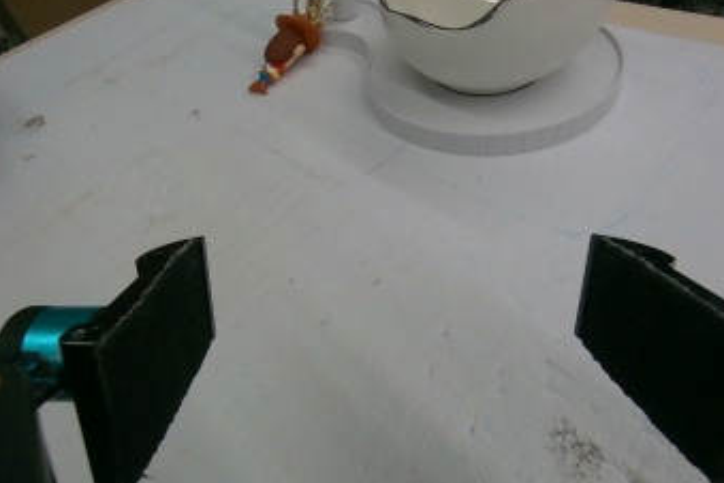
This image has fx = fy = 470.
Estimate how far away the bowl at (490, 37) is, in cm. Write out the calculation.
Physical size ≈ 10.7 cm
Edge pixels: (391, 40), (588, 40)
Size in pixels = 588 - 391 = 197 px
Depth = focal length × physical size / size in pixels = 470 × 10.7 / 197 = 25.5 cm
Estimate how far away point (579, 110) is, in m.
0.268
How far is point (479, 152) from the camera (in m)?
0.273
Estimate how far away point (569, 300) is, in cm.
20.5
